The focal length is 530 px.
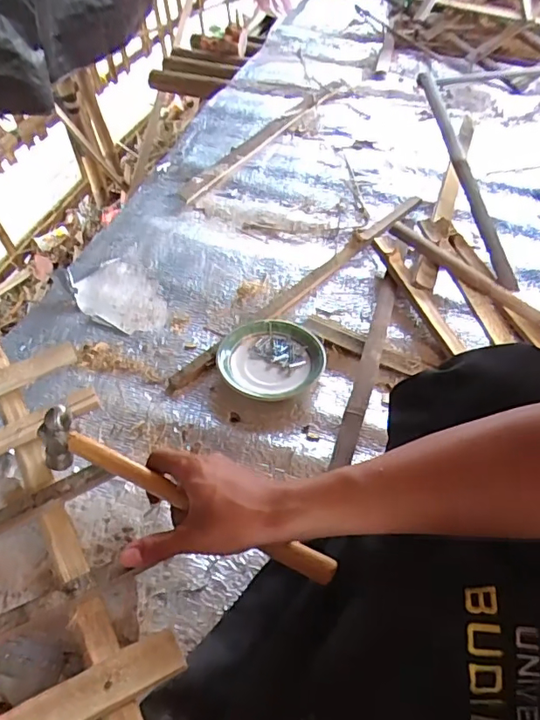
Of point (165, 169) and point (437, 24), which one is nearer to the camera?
point (165, 169)

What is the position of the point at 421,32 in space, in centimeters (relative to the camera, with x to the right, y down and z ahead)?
(34.9, -75.4, 121.8)

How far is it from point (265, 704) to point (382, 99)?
1061mm

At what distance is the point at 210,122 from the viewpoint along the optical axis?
101.3cm

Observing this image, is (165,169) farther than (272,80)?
No

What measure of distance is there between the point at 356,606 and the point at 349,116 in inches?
35.75

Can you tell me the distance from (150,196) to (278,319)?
1.196 feet

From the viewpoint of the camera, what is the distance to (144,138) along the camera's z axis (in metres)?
1.827

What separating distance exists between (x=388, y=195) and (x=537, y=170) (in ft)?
0.906

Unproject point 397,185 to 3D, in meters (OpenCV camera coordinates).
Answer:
(0.217, -0.297, 0.902)

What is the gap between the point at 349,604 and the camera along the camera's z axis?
404 millimetres

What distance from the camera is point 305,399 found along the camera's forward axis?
63.2 centimetres

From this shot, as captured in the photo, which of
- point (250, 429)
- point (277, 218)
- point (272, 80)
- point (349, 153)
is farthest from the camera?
point (272, 80)

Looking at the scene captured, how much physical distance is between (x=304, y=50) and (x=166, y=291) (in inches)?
31.97

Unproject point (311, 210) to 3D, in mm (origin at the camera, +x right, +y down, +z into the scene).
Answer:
(69, -249, 880)

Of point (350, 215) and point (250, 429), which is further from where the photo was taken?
point (350, 215)

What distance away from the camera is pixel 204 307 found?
0.740 metres

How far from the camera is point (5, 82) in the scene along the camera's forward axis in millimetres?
1084

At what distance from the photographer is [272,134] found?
0.999 m

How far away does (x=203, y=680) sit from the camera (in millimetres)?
433

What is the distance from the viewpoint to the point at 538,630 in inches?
13.22

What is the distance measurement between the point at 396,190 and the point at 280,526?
687 mm

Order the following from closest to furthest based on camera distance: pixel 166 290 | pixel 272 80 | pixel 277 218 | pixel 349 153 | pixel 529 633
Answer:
pixel 529 633, pixel 166 290, pixel 277 218, pixel 349 153, pixel 272 80
